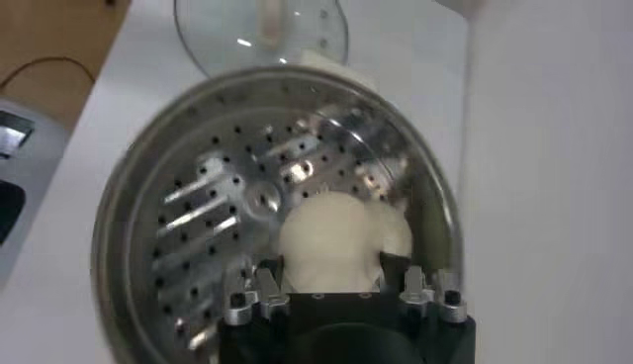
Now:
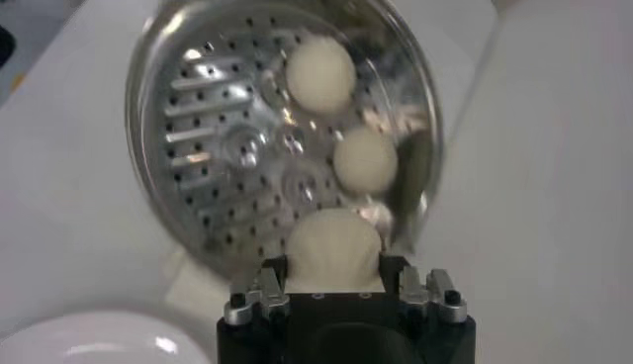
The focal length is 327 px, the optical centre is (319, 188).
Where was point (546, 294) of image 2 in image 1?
out of view
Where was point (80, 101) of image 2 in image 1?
[77, 257]
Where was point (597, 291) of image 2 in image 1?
out of view
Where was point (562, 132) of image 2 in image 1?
[582, 130]
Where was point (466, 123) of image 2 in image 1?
[472, 141]
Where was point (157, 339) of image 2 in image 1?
out of view
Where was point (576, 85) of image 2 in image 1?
[578, 76]
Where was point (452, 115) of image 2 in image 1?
[455, 137]
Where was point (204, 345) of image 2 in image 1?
out of view
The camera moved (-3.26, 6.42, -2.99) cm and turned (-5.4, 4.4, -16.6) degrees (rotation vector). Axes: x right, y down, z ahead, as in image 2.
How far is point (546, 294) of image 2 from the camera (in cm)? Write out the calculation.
Same point in image 1: out of view, so can't triangulate
Depth by eye ≈ 38.9 cm
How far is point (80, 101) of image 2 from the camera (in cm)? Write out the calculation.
Same point in image 1: (77, 257)
Lens distortion: small
With the camera's turn undone = (77, 257) rotated by (5.4, -4.4, 16.6) degrees = (31, 150)
Disparity in x = 31 - 80 = -49 px
Pixels from centre = 31 - 319 = -288 px
Depth = (focal length · move right - pixels from centre · move ahead) / disparity = (327 · (-3.26) - (-288) · (-2.99)) / (-49) = (-1066.02 - 861.12) / (-49) = -1927.14 / (-49) = 39.3 cm
